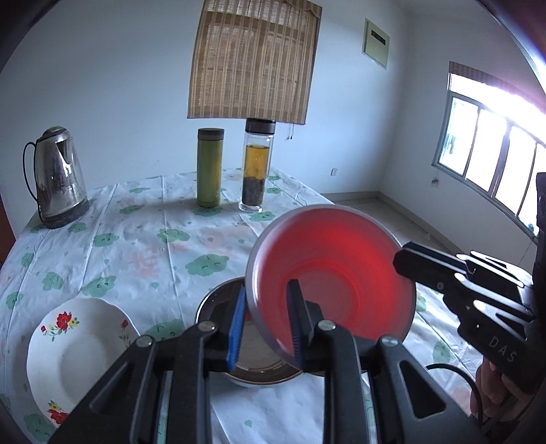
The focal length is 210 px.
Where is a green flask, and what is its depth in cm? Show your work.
Position in the image: (210, 167)
Opposite edges: (196, 167), (222, 168)
Size in pixels = √((222 - 196)² + (168 - 167)²) = 26 px
Real size ≈ 5.9 cm
Depth = focal length · real size / size in pixels = 210 · 5.9 / 26 = 47.7 cm
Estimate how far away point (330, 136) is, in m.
2.14
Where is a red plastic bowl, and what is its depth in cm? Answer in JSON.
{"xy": [334, 266], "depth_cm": 16.6}
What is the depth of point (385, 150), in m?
2.63
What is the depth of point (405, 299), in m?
0.12
